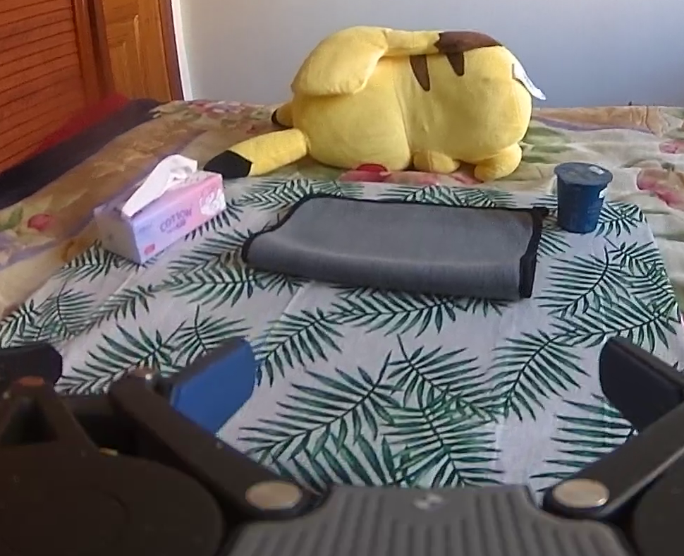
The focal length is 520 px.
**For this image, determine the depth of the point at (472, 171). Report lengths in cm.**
79.6 cm

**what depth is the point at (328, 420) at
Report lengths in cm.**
36.3 cm

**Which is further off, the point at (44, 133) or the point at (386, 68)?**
the point at (44, 133)

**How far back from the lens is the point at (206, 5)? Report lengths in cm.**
183.6 cm

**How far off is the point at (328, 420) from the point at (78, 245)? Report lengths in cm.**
48.4 cm

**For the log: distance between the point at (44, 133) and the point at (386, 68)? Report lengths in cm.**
70.1 cm

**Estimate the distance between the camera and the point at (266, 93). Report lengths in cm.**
195.7 cm

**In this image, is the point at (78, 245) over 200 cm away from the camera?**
no

